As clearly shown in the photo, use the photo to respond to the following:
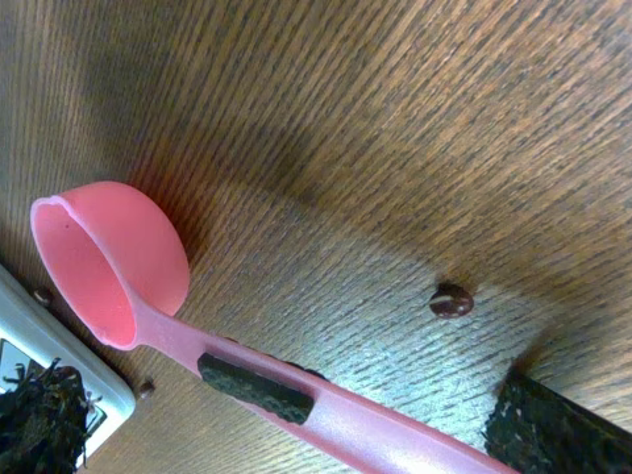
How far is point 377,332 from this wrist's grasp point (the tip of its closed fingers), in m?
0.026

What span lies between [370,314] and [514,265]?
36 mm

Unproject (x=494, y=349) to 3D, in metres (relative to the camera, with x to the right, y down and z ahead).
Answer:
(0.039, 0.024, 0.094)

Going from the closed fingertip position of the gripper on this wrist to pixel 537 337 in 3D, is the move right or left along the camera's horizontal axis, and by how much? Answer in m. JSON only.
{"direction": "right", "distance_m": 0.050}

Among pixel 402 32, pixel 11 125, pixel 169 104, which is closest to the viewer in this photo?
pixel 402 32

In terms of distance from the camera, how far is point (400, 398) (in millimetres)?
115

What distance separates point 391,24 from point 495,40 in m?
0.017

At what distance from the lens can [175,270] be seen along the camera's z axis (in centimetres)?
11.5

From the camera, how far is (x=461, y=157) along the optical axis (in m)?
0.078

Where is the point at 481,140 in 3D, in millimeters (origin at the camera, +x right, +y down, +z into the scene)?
(29, -17, 75)

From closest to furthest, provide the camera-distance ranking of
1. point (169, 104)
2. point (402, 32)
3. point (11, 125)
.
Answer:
point (402, 32) → point (169, 104) → point (11, 125)

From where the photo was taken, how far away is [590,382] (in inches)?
3.47

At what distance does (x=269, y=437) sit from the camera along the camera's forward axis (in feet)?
0.512

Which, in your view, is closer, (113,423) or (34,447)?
(34,447)

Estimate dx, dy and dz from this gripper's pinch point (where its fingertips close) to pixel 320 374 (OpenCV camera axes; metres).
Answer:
(0.006, 0.006, 0.030)

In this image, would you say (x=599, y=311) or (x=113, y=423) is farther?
(x=113, y=423)

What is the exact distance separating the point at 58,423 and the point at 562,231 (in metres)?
0.100

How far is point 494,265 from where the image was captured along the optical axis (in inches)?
3.36

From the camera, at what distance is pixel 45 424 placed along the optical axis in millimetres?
76

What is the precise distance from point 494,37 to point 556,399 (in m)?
0.065

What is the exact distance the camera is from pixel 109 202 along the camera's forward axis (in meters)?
0.107

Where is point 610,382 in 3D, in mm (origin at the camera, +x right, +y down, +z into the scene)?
(58, 29, 86)

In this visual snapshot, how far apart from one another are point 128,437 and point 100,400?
0.061 metres

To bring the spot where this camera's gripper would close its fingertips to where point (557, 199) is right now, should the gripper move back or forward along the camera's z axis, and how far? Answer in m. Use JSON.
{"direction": "back", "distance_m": 0.020}

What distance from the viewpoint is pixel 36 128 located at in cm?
13.0

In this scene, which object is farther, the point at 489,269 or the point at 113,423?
the point at 113,423

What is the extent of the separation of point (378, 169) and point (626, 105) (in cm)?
4.0
